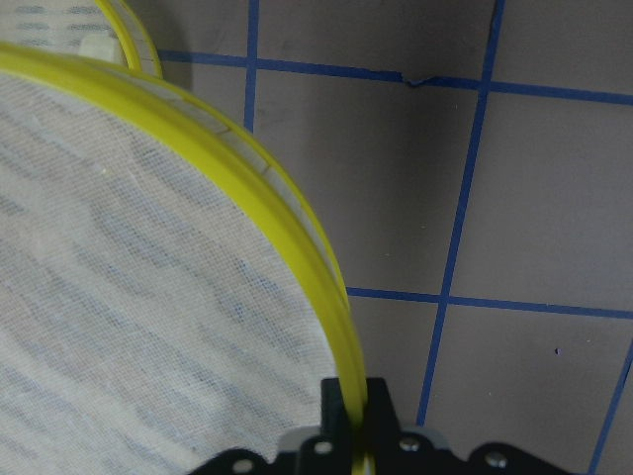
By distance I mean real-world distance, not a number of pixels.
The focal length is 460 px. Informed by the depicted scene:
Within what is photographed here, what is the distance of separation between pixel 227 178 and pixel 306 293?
36mm

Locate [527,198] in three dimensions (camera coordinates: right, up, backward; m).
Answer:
(0.227, 0.043, -0.500)

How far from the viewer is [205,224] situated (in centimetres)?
15.0

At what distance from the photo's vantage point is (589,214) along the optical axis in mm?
505

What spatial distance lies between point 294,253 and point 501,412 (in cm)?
56.7

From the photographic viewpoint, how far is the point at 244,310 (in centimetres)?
16.0

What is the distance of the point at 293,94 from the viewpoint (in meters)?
0.47

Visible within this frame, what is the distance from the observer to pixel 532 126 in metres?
0.48

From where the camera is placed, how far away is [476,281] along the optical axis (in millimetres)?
530

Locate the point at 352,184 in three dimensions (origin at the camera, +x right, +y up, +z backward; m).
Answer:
(0.037, 0.057, -0.498)

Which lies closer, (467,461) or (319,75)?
(467,461)

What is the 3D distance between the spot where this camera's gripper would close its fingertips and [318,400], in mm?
12

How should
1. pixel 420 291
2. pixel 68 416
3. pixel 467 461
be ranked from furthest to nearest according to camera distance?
pixel 420 291 > pixel 68 416 > pixel 467 461

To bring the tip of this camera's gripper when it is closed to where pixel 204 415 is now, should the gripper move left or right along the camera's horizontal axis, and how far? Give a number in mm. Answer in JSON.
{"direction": "left", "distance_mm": 56}

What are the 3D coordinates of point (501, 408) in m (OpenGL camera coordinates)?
(0.232, -0.216, -0.580)

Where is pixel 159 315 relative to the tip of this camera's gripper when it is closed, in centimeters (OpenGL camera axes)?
(-7.0, 2.9, -0.8)

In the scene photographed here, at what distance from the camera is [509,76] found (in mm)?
464

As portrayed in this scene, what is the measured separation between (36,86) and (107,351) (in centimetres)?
9.7

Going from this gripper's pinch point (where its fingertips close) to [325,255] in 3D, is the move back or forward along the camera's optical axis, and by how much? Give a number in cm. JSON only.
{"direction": "back", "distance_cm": 3.4}

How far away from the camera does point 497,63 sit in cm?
46.0

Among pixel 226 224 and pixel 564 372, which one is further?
pixel 564 372

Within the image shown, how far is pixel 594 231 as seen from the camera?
1.675ft

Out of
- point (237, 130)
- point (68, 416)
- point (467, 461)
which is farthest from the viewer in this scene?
point (68, 416)

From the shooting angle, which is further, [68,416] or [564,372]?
[564,372]

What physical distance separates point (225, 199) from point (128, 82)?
0.149 ft

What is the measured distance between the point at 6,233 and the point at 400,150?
1.289 feet

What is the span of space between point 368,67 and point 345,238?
182 mm
